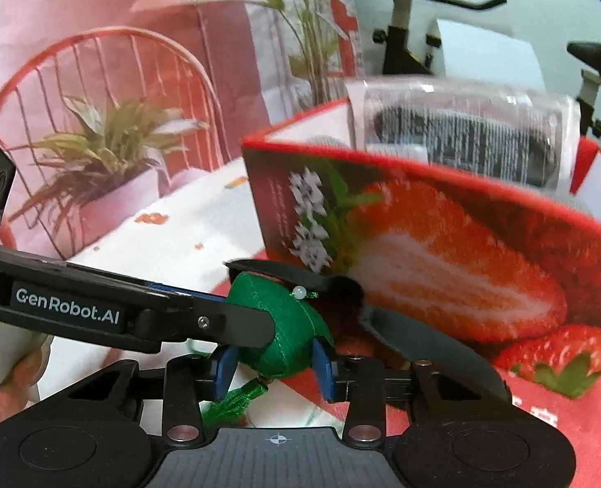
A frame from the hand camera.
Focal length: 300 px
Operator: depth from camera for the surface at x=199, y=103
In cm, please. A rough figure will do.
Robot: Maybe 49 centimeters.
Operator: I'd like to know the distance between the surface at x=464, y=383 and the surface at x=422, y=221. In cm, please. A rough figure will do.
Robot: My estimate is 11 centimeters.
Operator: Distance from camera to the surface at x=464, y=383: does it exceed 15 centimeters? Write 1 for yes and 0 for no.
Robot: 0
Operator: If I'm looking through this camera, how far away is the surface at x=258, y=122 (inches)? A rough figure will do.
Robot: 24 inches, roughly.
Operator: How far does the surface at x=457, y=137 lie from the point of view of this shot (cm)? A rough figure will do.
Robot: The depth is 29 centimeters.
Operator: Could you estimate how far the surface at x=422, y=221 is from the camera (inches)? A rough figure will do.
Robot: 7 inches from the camera.
